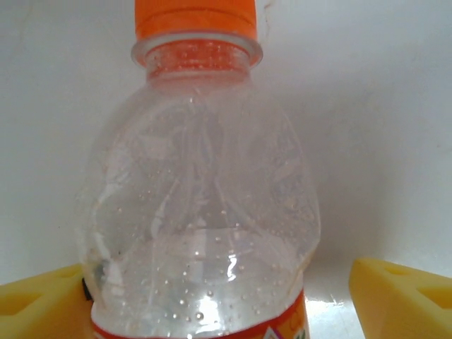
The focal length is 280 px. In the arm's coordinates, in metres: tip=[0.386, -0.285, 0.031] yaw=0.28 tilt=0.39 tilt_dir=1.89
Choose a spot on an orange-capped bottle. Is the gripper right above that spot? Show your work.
Orange-capped bottle: at (201, 212)
Where the gripper would land: (231, 272)
Gap right in the picture ≈ -0.006 m
Gap up in the picture ≈ 0.026 m
Picture right, in the arm's axes = (cos(yaw), sin(yaw)) = (cos(0.28), sin(0.28)) = (0.961, 0.276)
Picture up, in the arm's axes = (-sin(yaw), cos(yaw)) = (-0.276, 0.961)
Move = gap right × picture right + gap up × picture up = -0.006 × (0.961, 0.276) + 0.026 × (-0.276, 0.961) = (-0.013, 0.023) m
New position = tip + move = (0.386, -0.285) + (-0.013, 0.023) = (0.373, -0.262) m
Distance to move = √((-0.013)² + 0.023²) = 0.026 m
Lined up (within 0.02 m)? 0.026 ≥ 0.02, so no
